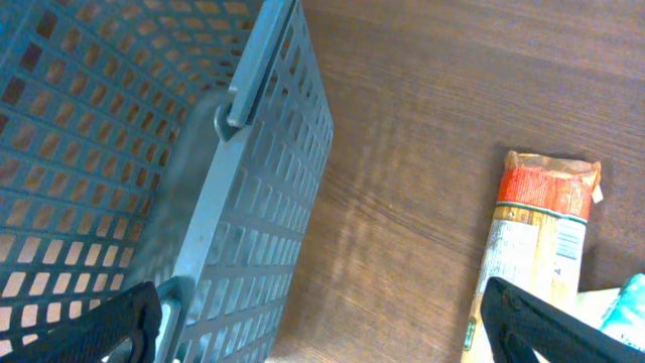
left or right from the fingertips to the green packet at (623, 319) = Right
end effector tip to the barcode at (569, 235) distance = 34.3 cm
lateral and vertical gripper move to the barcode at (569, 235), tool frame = 25.0 cm to the right, 12.1 cm down
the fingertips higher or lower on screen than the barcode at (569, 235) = Lower
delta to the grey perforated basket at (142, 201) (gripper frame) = 24.6 cm to the left, 14.6 cm down, 31.5 cm forward
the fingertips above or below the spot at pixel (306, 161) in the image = Below
